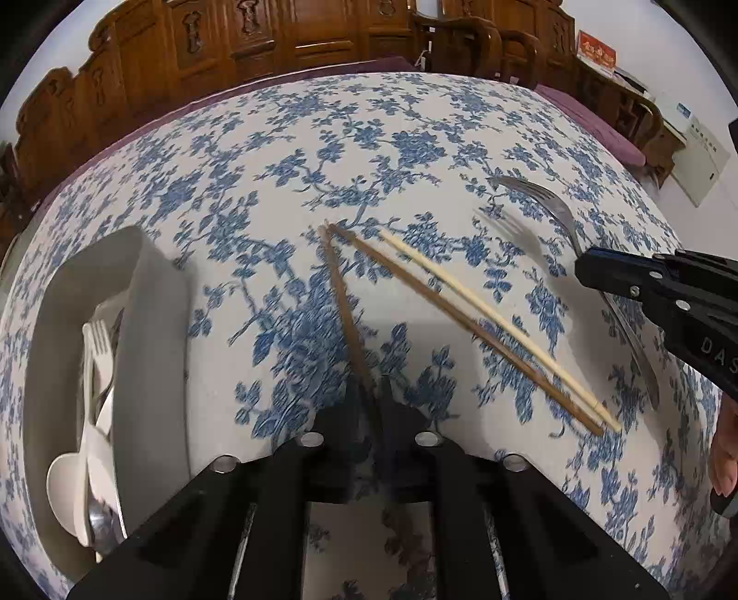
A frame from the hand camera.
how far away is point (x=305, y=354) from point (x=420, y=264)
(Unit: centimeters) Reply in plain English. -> The actual distance between point (x=420, y=264) and point (x=305, y=354) is close to 8.2 centimeters.
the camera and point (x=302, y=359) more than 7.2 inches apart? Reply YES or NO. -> NO
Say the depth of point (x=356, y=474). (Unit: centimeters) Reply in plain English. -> The camera sees point (x=356, y=474) at a depth of 11.3 centimeters.
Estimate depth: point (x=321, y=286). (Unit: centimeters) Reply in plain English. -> Point (x=321, y=286) lies at roughly 15.6 centimeters from the camera.
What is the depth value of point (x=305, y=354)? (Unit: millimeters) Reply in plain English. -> The range from the camera to point (x=305, y=354) is 139 millimeters.
